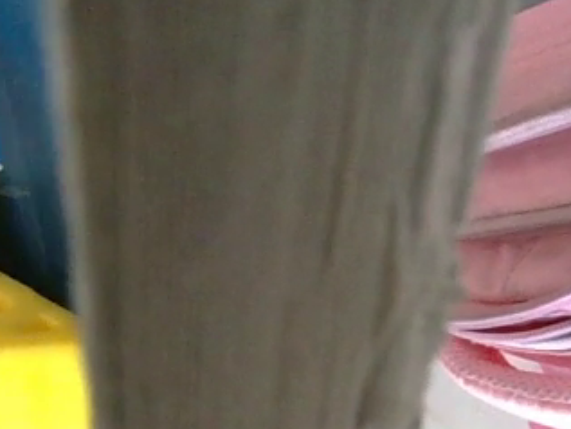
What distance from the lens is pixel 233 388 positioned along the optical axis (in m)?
0.06

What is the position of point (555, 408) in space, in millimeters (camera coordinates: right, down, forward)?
(99, 71, 263)

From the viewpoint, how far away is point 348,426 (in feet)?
0.19

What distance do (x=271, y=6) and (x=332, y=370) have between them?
2.8 cm

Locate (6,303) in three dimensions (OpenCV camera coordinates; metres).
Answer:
(-0.045, 0.014, 0.110)

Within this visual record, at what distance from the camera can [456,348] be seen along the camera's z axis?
310mm

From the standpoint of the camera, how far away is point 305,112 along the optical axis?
2.16 inches

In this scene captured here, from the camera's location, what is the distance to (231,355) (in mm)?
55

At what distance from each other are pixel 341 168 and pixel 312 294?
10 mm

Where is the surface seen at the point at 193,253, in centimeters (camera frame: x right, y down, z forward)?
(-0.7, 0.3, 5.4)

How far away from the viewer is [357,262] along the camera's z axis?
0.06 metres

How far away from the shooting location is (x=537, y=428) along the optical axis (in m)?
0.31

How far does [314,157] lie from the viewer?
2.19 inches

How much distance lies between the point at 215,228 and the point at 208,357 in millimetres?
10

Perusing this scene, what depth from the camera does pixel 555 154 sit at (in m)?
0.28

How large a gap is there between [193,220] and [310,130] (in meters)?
0.01
